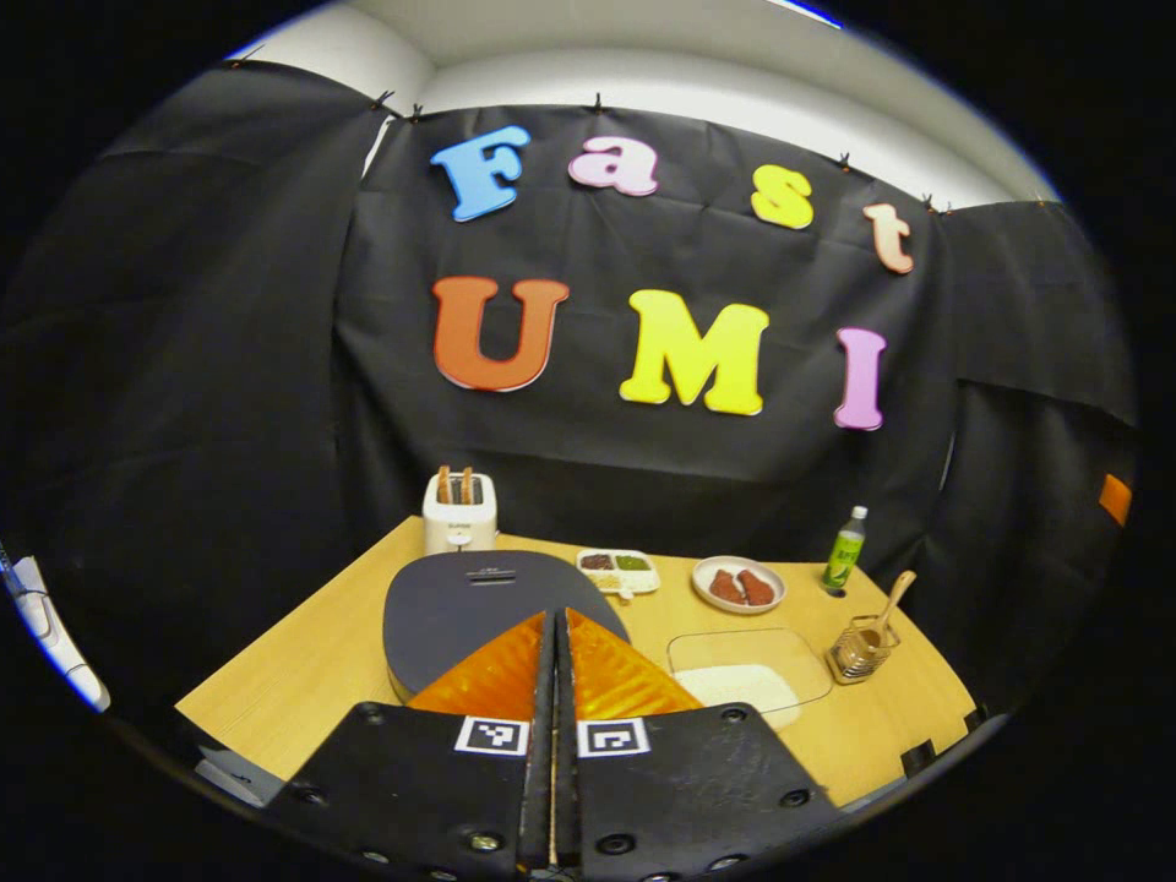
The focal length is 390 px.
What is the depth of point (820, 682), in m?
0.351
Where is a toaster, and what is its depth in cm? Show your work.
Location: (461, 512)
Endpoints: (422, 511), (496, 506)
Apparent span = sqrt((496 - 422)**2 + (511 - 506)**2) = 74 px
Physical span ~ 11.2 cm
Depth = focal length * physical span / apparent span = 390 * 11.2 / 74 = 59.0 cm
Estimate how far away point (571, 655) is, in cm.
10.1
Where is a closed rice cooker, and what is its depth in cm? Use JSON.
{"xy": [477, 606], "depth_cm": 29.1}
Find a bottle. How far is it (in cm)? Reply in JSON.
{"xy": [845, 551], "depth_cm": 58.0}
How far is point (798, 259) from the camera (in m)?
0.704
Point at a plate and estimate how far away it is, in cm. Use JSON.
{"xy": [739, 606], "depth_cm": 54.5}
